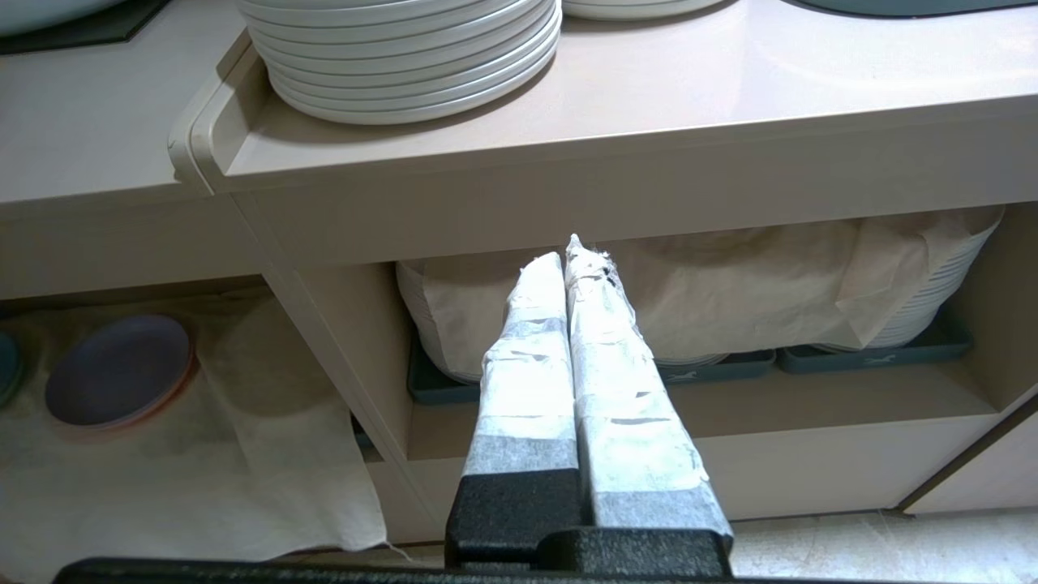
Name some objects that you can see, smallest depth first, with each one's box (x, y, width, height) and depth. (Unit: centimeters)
white plate: [244, 0, 270, 43]; 31.9 cm
white plate: [251, 0, 290, 60]; 32.6 cm
white plate: [270, 34, 287, 78]; 36.7 cm
white plate: [279, 51, 275, 74]; 36.9 cm
white plate: [268, 11, 294, 89]; 38.7 cm
beige cloth: [397, 207, 605, 173]; 63.3 cm
beige cloth: [0, 294, 385, 290]; 71.5 cm
dark gray tray: [407, 335, 369, 70]; 77.1 cm
dark gray tray: [777, 310, 196, 64]; 78.0 cm
purple plate: [45, 315, 146, 112]; 79.4 cm

